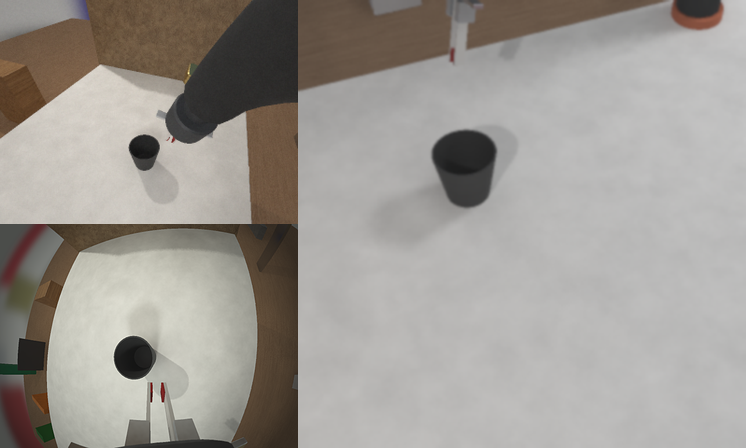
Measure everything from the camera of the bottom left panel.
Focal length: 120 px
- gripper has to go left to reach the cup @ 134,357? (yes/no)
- yes
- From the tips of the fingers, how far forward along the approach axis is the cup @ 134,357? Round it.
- about 7 inches
